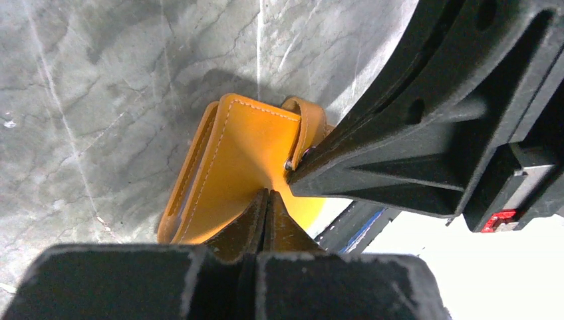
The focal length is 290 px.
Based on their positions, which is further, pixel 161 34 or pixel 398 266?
pixel 161 34

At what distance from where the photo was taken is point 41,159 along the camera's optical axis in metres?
0.092

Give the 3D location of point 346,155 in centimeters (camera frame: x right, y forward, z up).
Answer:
(2.7, 12.1, 0.3)

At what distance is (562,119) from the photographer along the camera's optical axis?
3.48 inches

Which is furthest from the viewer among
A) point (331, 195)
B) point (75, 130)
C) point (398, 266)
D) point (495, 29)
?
point (331, 195)

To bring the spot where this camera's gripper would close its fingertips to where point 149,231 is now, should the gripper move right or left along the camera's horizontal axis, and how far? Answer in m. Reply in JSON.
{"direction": "left", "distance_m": 0.056}

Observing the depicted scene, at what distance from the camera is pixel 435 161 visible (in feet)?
0.395

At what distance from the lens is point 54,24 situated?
78mm

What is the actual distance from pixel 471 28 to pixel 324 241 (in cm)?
23.1

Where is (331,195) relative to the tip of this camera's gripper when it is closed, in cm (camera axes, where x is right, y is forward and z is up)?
(3.2, 0.1, 0.0)

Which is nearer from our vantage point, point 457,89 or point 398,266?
point 398,266

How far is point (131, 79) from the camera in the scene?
9.8 centimetres

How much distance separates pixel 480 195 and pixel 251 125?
0.095m

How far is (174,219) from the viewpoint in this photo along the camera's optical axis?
13.1 cm

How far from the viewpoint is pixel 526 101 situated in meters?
0.078

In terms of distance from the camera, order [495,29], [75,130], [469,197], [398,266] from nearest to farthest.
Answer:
[398,266]
[495,29]
[75,130]
[469,197]

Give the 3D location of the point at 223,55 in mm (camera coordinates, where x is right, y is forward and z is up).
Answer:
(-23, 116, 43)

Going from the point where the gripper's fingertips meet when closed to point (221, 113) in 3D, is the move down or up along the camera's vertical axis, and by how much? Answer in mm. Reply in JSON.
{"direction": "up", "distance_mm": 36}

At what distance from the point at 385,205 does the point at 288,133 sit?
2.32 inches

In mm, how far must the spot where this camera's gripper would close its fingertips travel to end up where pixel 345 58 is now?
91

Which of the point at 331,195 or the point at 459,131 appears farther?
the point at 331,195

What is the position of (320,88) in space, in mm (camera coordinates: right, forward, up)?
(22, 165, 42)

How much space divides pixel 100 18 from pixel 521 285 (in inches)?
40.93

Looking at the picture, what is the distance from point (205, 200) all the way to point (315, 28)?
3.84 inches

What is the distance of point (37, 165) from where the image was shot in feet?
0.301

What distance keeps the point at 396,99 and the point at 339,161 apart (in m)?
0.035

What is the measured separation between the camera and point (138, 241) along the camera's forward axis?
5.35 inches
